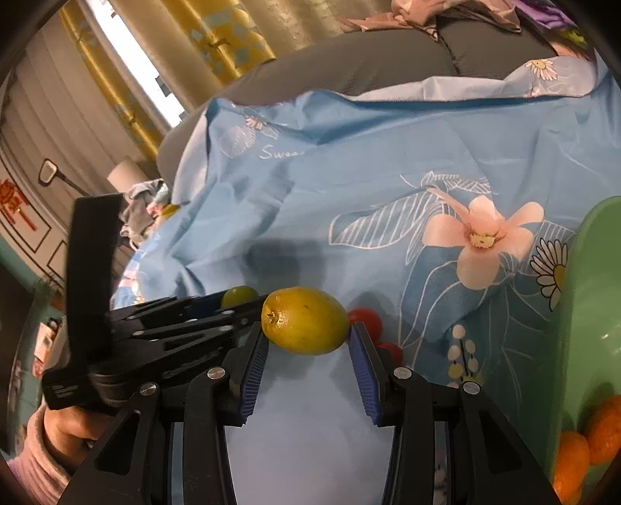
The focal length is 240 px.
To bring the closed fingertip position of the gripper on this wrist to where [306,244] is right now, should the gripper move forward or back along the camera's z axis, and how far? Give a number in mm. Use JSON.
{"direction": "forward", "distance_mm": 79}

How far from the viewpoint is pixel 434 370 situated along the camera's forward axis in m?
0.11

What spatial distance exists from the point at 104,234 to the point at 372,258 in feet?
0.58

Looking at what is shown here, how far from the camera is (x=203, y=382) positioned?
7.0 cm

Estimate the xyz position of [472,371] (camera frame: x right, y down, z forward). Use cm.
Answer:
(7.8, 5.0, 8.6)

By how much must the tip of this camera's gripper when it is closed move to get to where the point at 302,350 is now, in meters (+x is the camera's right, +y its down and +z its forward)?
(-0.004, 0.002, -0.025)

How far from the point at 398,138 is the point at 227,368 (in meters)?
0.35

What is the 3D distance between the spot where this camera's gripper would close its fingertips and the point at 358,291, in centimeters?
6.4

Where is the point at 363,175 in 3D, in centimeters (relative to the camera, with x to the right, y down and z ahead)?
(6.6, -11.1, 27.1)

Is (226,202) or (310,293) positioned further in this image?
(226,202)

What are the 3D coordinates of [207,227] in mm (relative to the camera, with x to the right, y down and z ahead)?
(-171, -66, 373)

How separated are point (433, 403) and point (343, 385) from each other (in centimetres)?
8.9

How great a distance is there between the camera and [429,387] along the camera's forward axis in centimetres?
6.7

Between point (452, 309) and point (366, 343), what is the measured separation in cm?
5.5

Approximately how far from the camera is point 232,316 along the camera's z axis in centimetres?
14.5

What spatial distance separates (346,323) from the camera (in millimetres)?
114

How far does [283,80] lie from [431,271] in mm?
434

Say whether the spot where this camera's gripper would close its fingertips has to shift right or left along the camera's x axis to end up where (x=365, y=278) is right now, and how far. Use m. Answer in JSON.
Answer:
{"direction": "right", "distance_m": 0.042}

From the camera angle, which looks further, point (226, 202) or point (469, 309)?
point (226, 202)

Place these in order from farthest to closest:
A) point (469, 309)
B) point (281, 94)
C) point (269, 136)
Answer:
point (269, 136) > point (281, 94) > point (469, 309)

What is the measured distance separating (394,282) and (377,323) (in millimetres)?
41

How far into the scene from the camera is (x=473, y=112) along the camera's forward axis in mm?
258

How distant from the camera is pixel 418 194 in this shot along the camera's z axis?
0.17 metres

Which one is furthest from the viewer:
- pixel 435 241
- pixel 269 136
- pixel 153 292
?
pixel 269 136

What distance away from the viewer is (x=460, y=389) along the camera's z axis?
63mm

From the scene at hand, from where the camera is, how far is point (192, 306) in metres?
0.18

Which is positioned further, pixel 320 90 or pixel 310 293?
pixel 320 90
